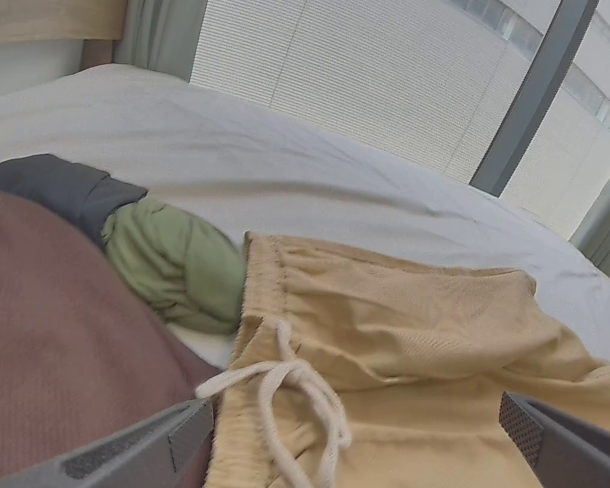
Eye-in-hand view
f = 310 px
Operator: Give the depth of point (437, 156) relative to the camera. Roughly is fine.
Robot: Around 1294 mm.
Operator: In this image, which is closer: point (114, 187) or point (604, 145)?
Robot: Point (114, 187).
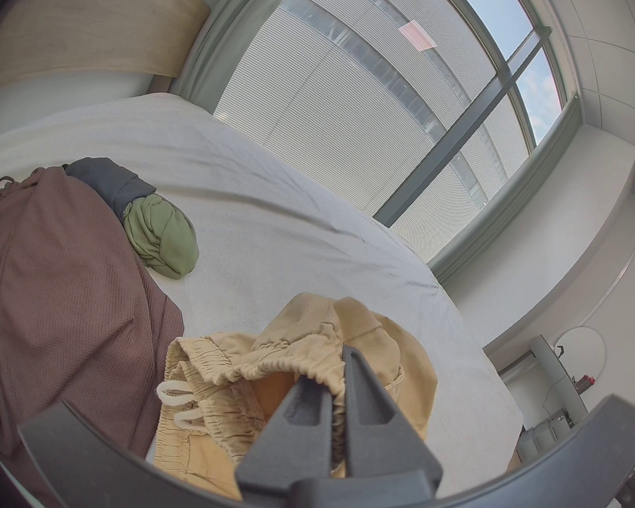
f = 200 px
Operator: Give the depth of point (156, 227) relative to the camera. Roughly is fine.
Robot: Around 218 mm.
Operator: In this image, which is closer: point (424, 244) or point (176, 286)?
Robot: Point (176, 286).
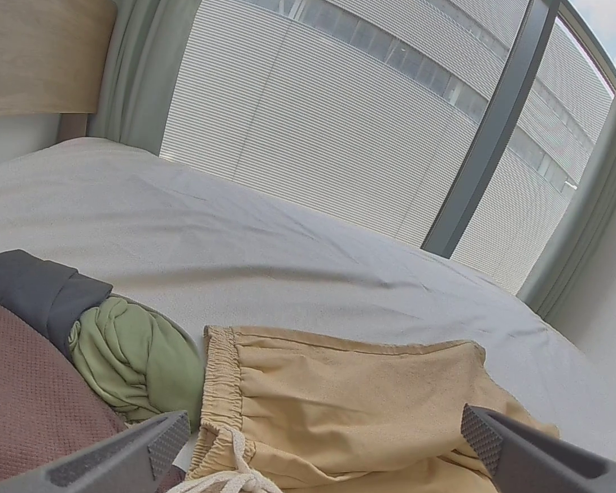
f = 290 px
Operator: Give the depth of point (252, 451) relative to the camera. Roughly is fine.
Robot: Around 158 mm.
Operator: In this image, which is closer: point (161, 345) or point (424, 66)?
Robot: Point (161, 345).
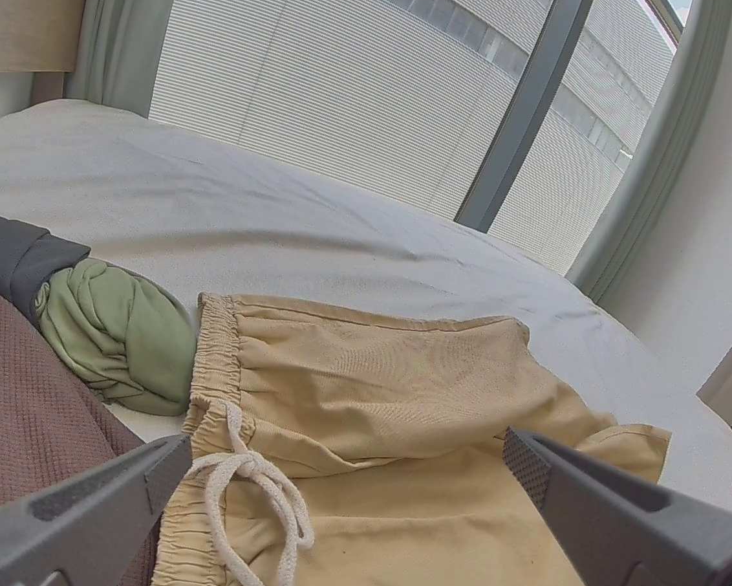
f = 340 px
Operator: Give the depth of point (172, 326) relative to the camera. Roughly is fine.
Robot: Around 201 mm.
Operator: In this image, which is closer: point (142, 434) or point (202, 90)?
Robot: Point (142, 434).
